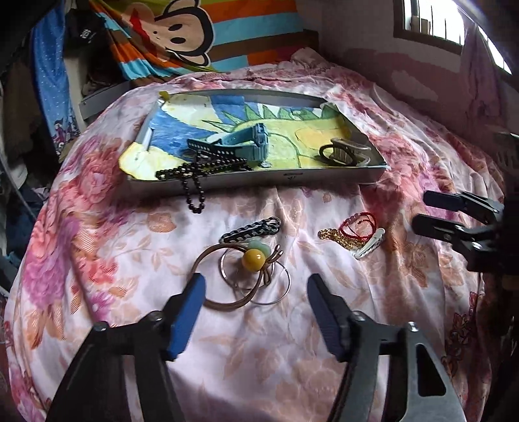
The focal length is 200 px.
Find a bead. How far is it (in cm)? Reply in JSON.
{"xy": [253, 260], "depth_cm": 14.8}
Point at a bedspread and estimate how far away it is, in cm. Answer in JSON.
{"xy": [101, 257], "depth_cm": 14.1}
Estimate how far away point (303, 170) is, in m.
0.210
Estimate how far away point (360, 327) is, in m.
0.064
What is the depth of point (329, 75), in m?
0.971
